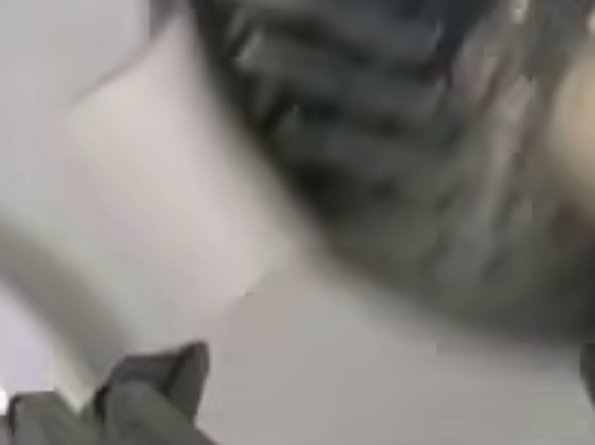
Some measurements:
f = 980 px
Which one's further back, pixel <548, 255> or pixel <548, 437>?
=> pixel <548, 437>
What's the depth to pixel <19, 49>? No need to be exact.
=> 481 mm
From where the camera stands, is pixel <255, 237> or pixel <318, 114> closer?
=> pixel <255, 237>
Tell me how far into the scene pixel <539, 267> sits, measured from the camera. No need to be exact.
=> 340 mm
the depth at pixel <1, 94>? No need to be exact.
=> 481 mm
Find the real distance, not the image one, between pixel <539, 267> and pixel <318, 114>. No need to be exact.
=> 97 mm
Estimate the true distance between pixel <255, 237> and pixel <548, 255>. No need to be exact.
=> 107 mm
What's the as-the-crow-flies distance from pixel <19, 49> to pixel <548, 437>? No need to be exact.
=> 350 mm
